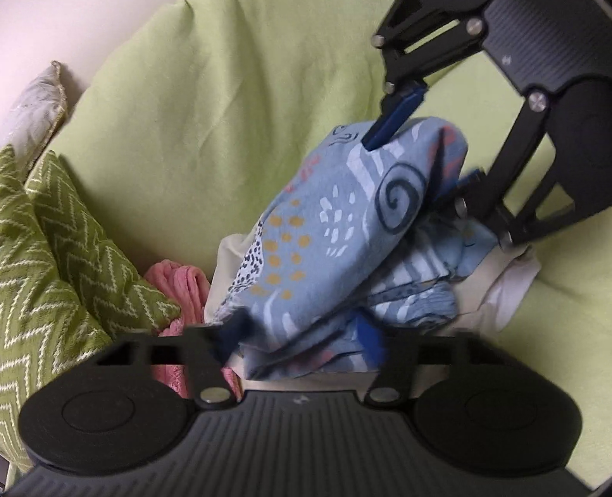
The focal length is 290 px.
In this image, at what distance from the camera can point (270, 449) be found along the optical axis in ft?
0.14

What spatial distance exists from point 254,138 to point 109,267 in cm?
27.0

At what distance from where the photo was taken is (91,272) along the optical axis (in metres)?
0.25

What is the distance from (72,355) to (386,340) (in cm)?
22.5

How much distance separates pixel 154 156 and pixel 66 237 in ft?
0.55

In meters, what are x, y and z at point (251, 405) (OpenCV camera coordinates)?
(-0.012, 0.035, 0.057)

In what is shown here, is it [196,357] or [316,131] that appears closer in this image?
[196,357]

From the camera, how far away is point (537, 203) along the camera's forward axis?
83mm

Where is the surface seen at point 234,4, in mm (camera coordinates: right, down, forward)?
(-109, -376, 317)

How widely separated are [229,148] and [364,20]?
1.073 feet

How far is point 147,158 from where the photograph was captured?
350mm

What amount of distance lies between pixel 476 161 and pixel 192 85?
398 millimetres

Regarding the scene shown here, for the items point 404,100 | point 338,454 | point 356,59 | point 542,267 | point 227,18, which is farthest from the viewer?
point 356,59

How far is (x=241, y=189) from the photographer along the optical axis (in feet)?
1.37

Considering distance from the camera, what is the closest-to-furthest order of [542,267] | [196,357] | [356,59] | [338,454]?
[338,454] → [196,357] → [542,267] → [356,59]

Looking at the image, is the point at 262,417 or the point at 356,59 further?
the point at 356,59

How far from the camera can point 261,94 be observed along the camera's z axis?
1.276 ft

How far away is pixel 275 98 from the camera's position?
401mm

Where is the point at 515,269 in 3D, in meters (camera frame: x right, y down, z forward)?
(0.145, 0.015, 0.162)

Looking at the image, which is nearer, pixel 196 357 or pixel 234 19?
pixel 196 357

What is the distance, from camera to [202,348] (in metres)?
0.08

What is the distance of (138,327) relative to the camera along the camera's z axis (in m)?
0.24

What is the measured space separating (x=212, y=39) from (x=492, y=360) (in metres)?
0.47
